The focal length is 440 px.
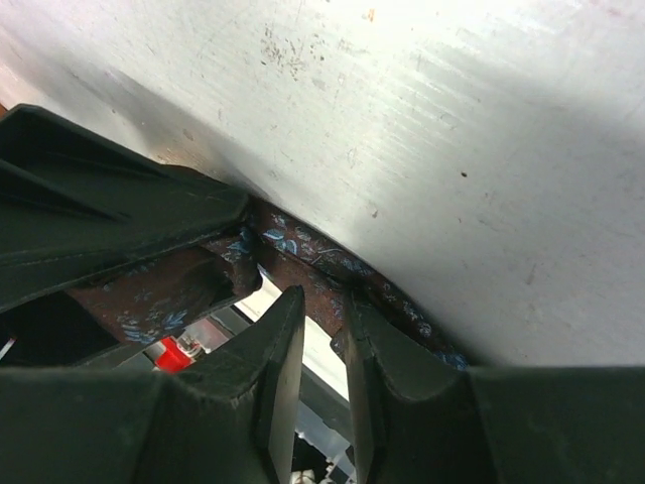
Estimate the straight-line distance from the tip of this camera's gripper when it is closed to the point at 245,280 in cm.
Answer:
3.4

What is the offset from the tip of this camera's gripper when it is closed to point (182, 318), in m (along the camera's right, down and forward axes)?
(-0.052, 0.010, 0.011)

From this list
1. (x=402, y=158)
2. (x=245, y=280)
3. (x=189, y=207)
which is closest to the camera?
(x=402, y=158)

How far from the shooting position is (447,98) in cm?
7.0

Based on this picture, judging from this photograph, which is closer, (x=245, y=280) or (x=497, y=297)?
(x=497, y=297)

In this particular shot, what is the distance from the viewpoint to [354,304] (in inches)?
4.85

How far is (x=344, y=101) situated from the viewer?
3.41 inches

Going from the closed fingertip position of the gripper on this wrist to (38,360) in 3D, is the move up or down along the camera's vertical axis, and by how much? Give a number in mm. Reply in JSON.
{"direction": "down", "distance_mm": 25}

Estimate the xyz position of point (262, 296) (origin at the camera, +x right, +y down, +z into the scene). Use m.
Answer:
(-0.034, 0.032, 0.255)

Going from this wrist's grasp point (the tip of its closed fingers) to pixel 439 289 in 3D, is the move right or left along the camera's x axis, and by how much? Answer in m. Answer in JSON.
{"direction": "right", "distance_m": 0.030}

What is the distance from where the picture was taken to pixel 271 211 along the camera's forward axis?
0.147 meters

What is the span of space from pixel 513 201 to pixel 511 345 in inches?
1.93

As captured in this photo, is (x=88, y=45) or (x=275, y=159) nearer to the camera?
(x=275, y=159)

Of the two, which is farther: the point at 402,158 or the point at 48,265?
the point at 48,265

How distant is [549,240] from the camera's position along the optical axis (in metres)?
0.076

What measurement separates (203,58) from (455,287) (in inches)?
3.39

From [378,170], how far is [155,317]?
0.099 meters

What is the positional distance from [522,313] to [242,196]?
0.094 metres

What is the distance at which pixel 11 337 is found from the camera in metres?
0.164

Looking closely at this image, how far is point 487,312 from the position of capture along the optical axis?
0.345ft

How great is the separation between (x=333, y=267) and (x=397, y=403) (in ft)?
0.259

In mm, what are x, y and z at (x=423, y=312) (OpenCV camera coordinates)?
(30, 21, 129)

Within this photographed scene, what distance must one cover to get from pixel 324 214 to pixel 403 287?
0.103 ft

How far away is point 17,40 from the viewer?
22.0cm

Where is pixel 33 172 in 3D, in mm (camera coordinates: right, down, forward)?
(-94, -23, 144)

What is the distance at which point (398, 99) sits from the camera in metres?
0.077

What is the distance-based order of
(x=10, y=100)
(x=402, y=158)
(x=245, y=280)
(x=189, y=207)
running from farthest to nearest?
1. (x=10, y=100)
2. (x=245, y=280)
3. (x=189, y=207)
4. (x=402, y=158)
